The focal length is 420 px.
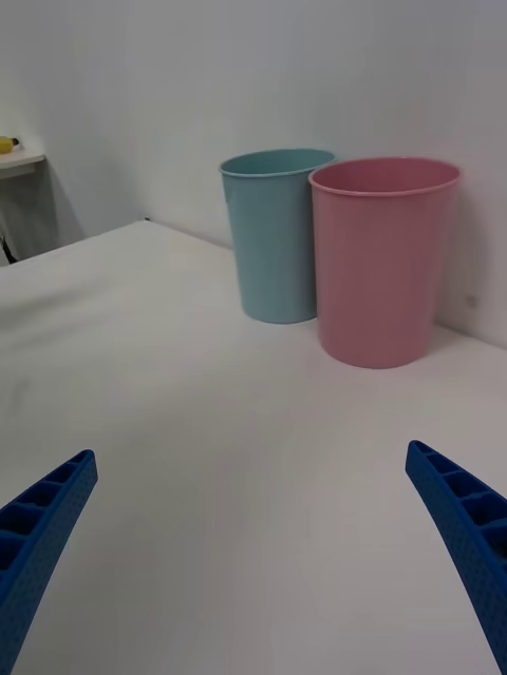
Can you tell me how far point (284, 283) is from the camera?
0.593 meters

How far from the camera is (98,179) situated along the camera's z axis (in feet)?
4.260

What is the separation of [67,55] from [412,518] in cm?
133.9

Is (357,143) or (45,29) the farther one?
(45,29)

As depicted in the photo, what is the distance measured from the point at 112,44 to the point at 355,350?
2.933ft

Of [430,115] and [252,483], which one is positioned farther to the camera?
[430,115]

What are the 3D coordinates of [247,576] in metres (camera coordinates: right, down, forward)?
(-0.001, 0.190, 0.331)

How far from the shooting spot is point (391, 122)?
0.520m

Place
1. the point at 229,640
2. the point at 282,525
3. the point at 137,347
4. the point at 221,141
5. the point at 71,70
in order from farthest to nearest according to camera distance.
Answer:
1. the point at 71,70
2. the point at 221,141
3. the point at 137,347
4. the point at 282,525
5. the point at 229,640

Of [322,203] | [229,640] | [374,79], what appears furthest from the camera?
[374,79]

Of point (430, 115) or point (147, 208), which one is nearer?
point (430, 115)

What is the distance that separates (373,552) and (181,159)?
848 millimetres

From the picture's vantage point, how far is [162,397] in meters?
0.523

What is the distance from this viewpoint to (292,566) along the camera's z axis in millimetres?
334

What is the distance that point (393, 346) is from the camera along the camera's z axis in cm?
50.7

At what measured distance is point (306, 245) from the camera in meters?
0.564

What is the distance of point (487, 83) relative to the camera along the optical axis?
1.401 feet

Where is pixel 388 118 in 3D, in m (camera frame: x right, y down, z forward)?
(0.176, -0.282, 0.521)

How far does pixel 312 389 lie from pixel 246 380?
8.5 centimetres

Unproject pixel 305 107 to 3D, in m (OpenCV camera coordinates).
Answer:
(0.083, -0.344, 0.605)

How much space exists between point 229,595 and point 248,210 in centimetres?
43.4

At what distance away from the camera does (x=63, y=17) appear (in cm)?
102.1

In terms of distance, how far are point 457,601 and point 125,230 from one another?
1.033m
